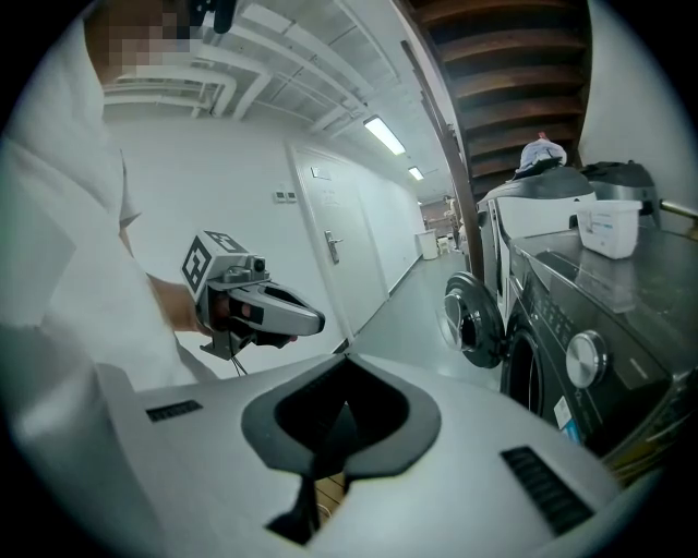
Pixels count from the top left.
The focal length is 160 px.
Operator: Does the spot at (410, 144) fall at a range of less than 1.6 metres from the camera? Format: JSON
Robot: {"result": false}
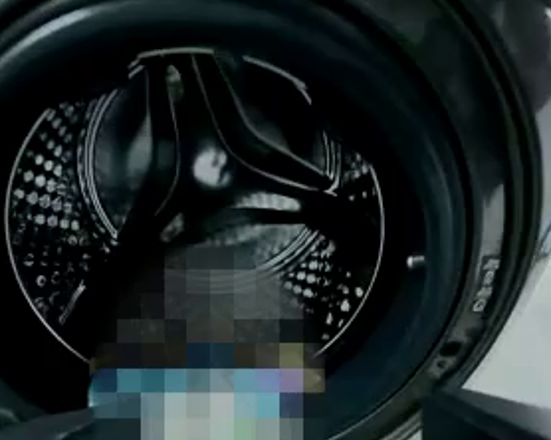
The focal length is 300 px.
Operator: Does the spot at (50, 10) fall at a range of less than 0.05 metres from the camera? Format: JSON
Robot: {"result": false}
